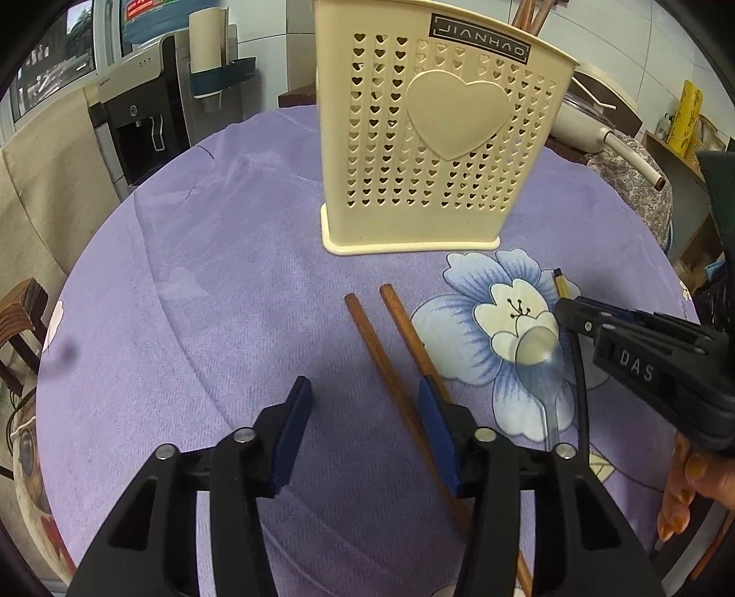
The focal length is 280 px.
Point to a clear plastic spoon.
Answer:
(542, 363)

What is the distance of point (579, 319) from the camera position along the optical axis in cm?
12.9

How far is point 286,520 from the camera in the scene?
0.090m

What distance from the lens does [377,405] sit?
4.88 inches

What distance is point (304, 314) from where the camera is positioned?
0.493 ft

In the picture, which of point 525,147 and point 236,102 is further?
point 236,102

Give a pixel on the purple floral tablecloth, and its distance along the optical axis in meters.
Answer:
(230,276), 0.163 meters

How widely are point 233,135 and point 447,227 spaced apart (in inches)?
12.73

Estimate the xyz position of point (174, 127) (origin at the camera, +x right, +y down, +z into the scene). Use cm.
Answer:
(-44.2, -41.8, 43.0)

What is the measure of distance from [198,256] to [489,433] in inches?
7.84

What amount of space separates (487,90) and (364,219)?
0.338 feet

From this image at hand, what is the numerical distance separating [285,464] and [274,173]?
0.809 feet

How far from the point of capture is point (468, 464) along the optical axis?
0.067 m

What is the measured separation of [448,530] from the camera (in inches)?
3.52

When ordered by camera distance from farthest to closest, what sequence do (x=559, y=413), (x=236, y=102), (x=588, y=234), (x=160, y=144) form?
1. (x=236, y=102)
2. (x=160, y=144)
3. (x=588, y=234)
4. (x=559, y=413)

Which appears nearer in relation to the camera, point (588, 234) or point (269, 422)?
point (269, 422)

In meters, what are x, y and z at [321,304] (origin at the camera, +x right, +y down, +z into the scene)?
(-0.025, -0.003, 0.155)

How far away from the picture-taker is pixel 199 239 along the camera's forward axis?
0.182 metres

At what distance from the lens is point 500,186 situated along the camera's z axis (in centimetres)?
14.9
